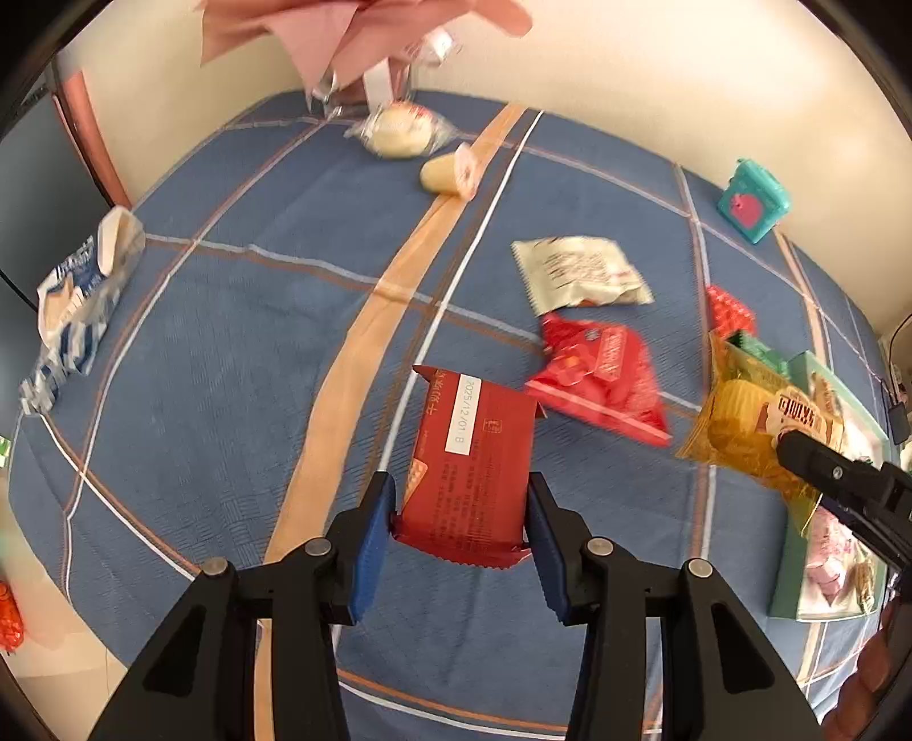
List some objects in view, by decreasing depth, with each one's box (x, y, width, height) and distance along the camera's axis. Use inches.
white snack packet: [344, 101, 112, 57]; 9.3 in
beige cylindrical object: [420, 143, 58, 58]; 8.8 in
white snack packet: [512, 236, 142, 79]; 8.1 in

